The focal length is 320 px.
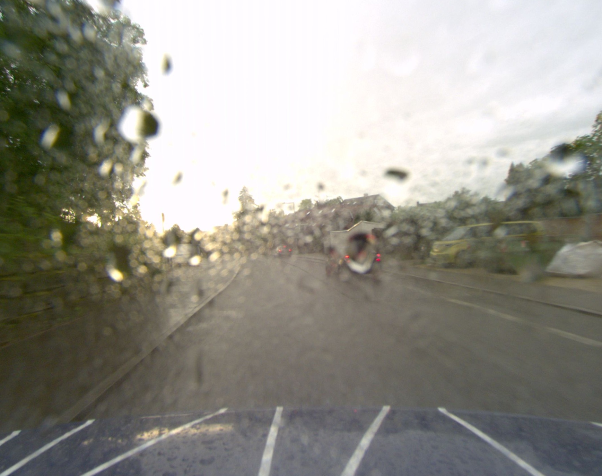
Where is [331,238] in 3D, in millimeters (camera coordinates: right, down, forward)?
(3440, 102, 38793)

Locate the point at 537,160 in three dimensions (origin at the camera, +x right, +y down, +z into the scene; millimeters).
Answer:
(17031, -5573, 24431)

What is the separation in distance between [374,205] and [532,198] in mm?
36006

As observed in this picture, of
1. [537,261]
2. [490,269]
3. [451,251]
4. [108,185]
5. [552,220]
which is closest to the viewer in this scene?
[537,261]

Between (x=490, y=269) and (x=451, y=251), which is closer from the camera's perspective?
(x=490, y=269)

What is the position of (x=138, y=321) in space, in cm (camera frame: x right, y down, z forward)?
(-359, 183, 662)

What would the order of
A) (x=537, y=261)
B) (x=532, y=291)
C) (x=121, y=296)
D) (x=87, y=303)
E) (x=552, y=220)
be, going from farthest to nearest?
1. (x=552, y=220)
2. (x=537, y=261)
3. (x=121, y=296)
4. (x=532, y=291)
5. (x=87, y=303)

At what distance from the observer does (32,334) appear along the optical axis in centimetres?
532

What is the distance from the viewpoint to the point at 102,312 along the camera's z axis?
736cm

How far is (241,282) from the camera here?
47.3 ft

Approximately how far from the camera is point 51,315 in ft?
19.5

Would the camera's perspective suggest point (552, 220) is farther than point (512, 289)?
Yes

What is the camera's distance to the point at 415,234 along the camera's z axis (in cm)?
2064

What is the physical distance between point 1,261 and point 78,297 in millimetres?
2274

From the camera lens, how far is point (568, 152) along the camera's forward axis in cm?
2209

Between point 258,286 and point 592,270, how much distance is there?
1060 cm

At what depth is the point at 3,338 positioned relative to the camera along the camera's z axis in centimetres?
472

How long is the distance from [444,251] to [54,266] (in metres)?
13.8

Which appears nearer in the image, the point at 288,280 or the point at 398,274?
the point at 398,274

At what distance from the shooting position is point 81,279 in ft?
23.1

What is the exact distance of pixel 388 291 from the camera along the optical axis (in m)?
9.72

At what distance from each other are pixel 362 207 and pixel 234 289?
45314 mm

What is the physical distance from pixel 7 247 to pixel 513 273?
1379 centimetres
